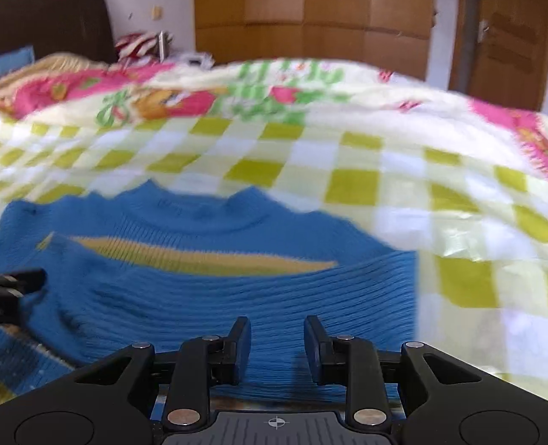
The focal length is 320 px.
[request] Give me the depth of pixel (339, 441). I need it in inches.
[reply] Seen from the camera, pixel (339, 441) lies at a depth of 1.9 inches.
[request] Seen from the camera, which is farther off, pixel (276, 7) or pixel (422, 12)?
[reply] Between pixel (276, 7) and pixel (422, 12), the one lying at greater depth is pixel (276, 7).
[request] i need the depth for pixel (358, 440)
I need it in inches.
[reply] From where the picture was taken, pixel (358, 440) is about 1.9 inches away.
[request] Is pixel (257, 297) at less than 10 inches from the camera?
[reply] Yep.
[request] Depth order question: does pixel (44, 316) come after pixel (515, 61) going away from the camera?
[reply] Nope.
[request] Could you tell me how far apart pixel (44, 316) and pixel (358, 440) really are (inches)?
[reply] The segment joining pixel (44, 316) and pixel (358, 440) has a length of 9.2 inches.
